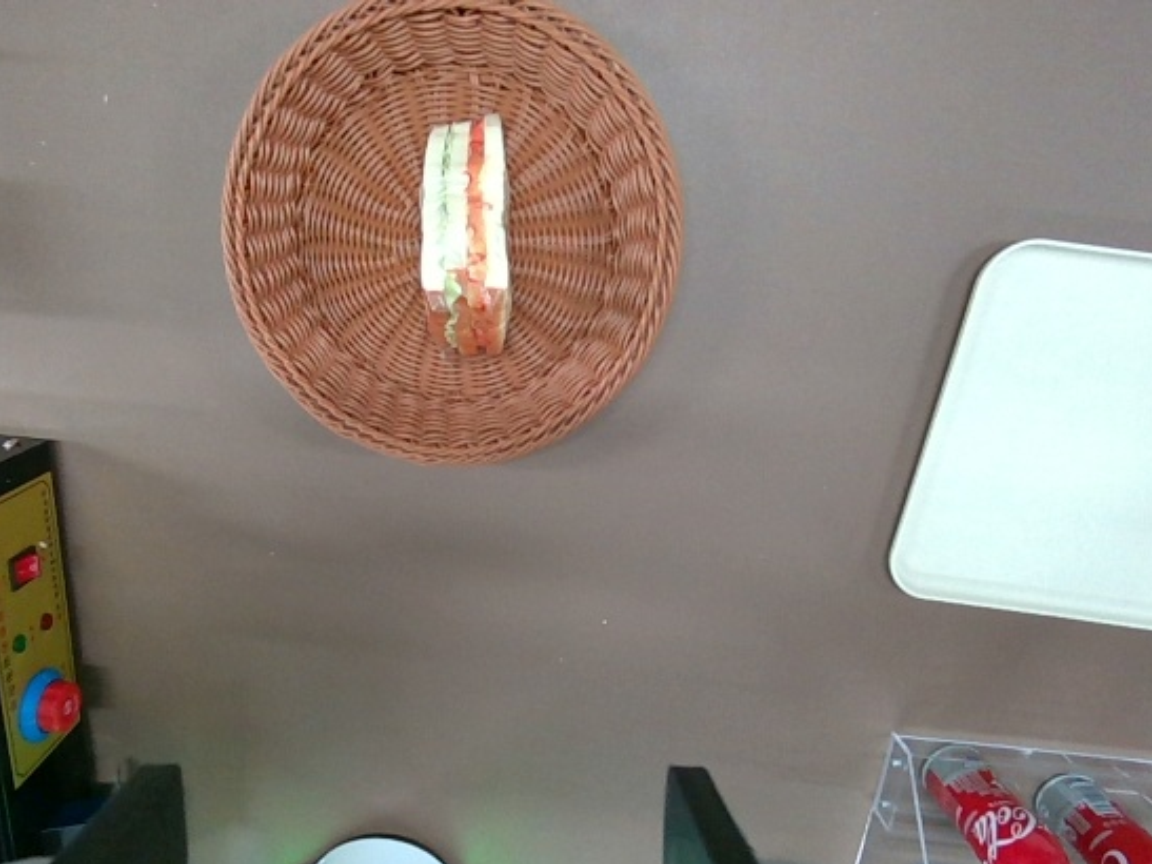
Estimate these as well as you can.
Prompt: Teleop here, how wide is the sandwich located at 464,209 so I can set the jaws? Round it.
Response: Approx. 5 cm.

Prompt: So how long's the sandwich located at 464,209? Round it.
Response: Approx. 14 cm.

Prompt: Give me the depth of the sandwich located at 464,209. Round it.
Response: Approx. 47 cm.

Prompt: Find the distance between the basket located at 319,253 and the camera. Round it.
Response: Approx. 57 cm.

